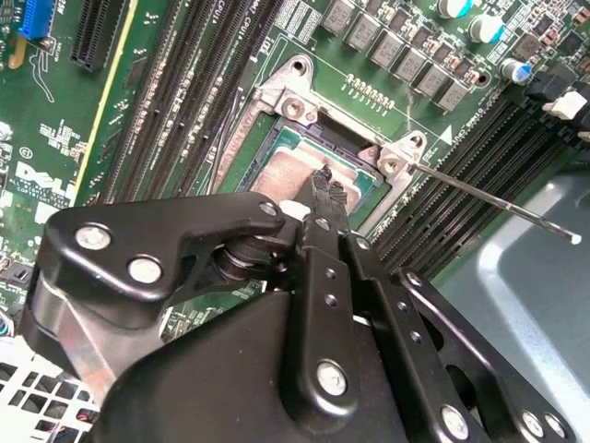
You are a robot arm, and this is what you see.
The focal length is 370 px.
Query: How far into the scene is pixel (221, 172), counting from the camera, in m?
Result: about 0.156 m
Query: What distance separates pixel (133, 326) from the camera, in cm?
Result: about 6.7 cm
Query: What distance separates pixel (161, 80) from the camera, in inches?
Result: about 5.3 in
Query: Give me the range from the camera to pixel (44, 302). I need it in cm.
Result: about 6.8 cm
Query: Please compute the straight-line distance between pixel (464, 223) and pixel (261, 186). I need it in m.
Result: about 0.096 m
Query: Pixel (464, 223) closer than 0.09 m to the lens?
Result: no
